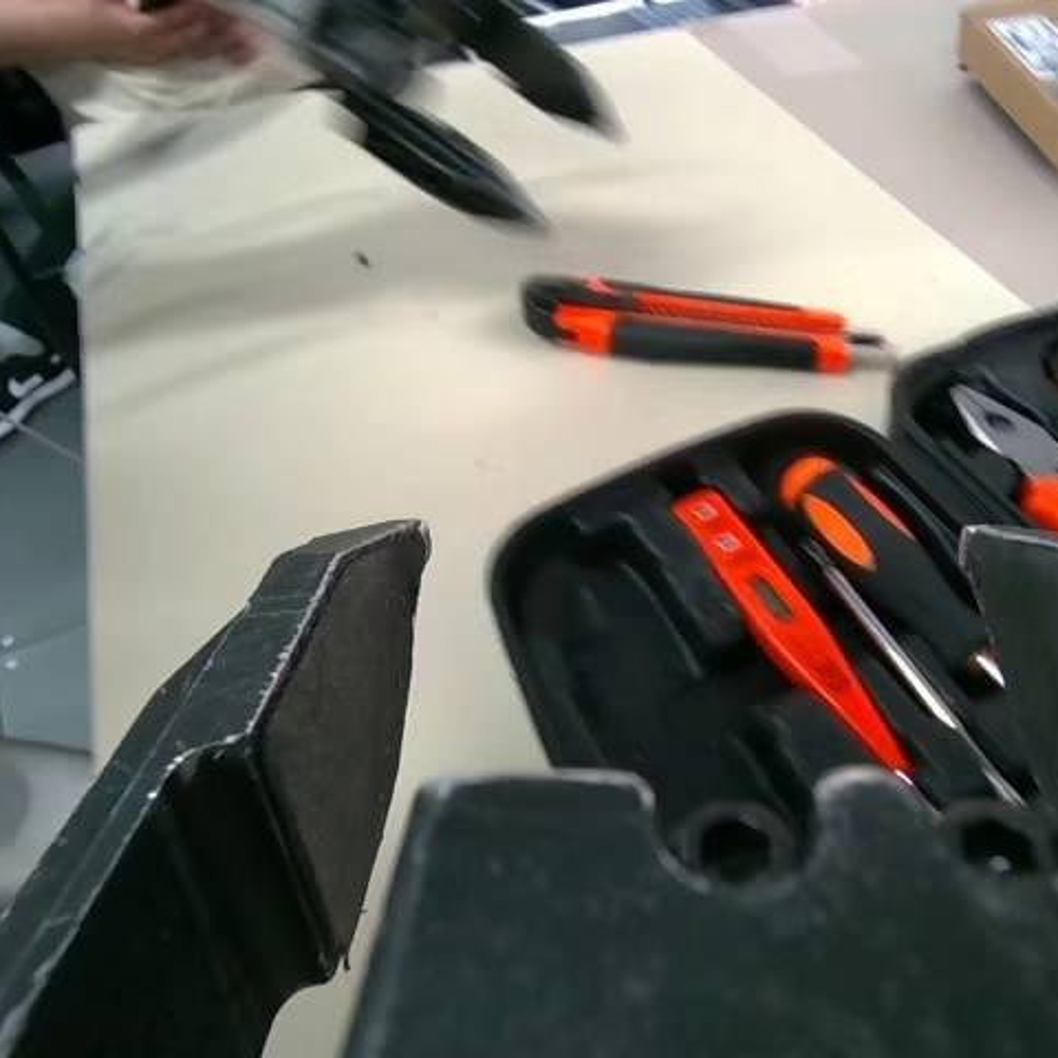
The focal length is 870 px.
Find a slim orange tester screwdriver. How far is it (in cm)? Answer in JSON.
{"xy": [772, 605], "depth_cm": 25.3}
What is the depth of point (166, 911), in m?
0.056
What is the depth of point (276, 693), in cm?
6.2
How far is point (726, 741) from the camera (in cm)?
24.3
